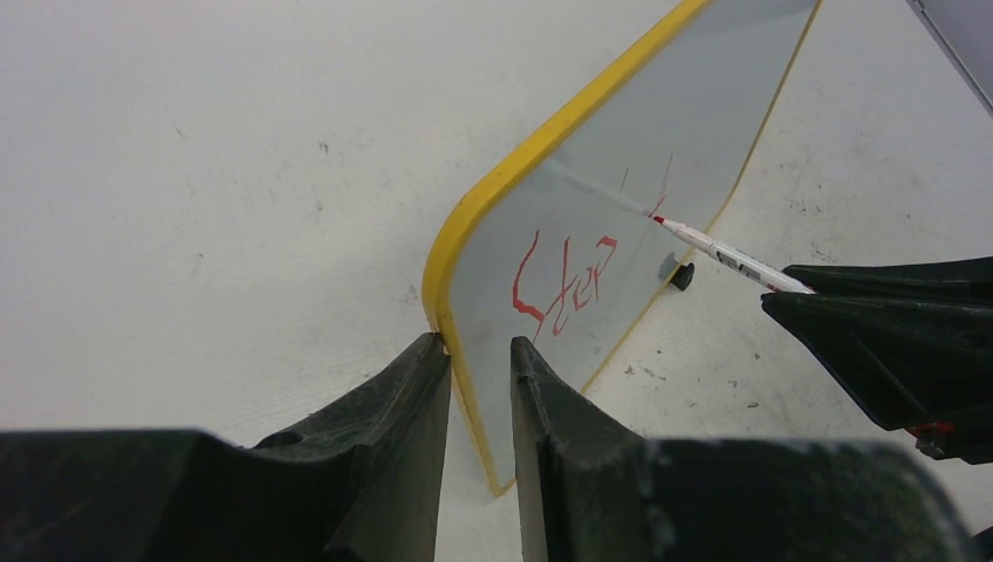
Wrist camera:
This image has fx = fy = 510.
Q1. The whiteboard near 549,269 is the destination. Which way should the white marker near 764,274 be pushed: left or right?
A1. left

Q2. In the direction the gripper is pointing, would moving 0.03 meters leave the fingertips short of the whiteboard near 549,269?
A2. yes

